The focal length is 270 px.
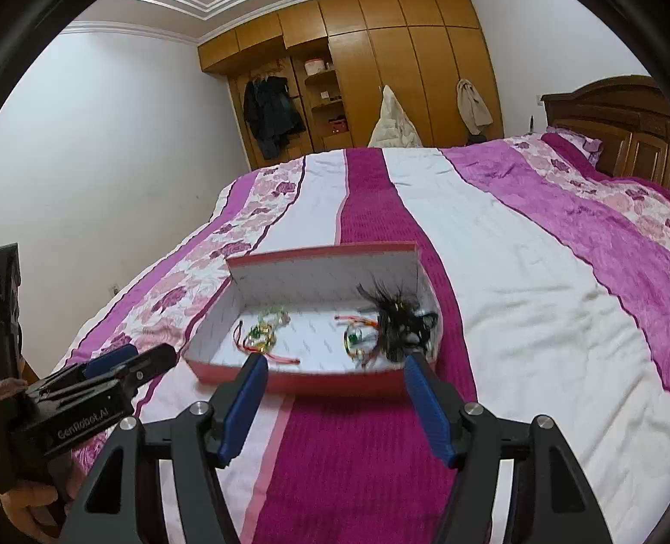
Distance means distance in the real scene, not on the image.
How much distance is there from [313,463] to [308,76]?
3.120 m

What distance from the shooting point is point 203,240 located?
0.814m

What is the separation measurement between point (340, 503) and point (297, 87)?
3.347 metres

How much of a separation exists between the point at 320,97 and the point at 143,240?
2351 millimetres

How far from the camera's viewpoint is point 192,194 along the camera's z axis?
2.090 m

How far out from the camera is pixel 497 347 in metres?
0.229

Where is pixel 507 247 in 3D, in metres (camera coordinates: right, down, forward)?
(0.302, -0.047, 0.392)

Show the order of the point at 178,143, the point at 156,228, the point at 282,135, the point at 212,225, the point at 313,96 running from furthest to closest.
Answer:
the point at 282,135 > the point at 313,96 > the point at 178,143 > the point at 156,228 > the point at 212,225

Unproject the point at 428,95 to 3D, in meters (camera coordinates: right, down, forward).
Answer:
(0.879, -1.688, 1.982)

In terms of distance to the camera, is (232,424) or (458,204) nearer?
(232,424)

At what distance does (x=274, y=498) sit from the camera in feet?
0.482

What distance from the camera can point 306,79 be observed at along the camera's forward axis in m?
2.351

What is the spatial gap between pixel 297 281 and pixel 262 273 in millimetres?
52

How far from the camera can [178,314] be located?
0.403 metres

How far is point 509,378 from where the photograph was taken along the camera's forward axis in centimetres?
19.5

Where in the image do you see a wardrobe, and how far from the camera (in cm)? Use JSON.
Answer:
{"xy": [377, 76], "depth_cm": 196.1}

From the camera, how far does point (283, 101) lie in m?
2.518

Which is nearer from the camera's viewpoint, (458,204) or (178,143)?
(458,204)
